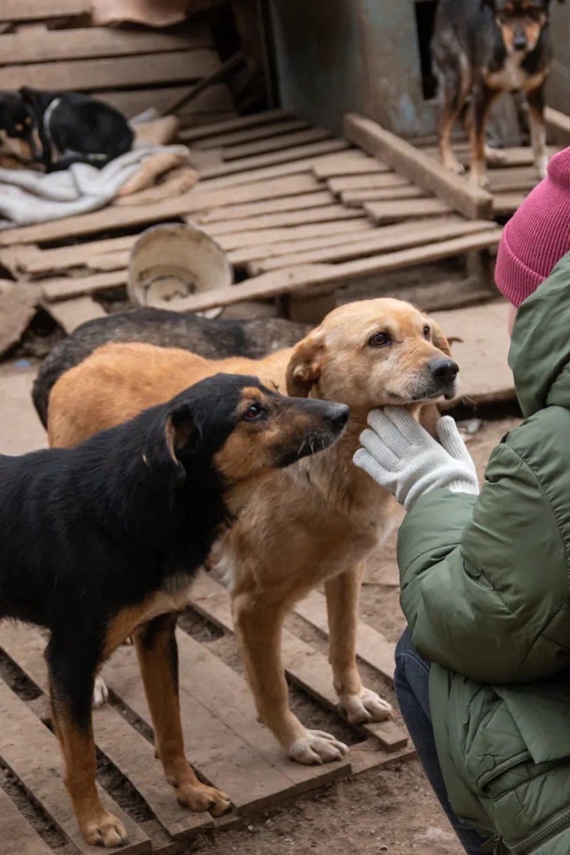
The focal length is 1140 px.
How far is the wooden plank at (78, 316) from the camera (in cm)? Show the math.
Endpoints: (56, 321), (97, 302)
Physical size ≈ 29.5 cm
Size in the image = √((97 - 56)² + (321 - 302)²) = 45 px
Distance = focal length × physical size / size in the image = 1140 × 29.5 / 45 = 747.3 cm
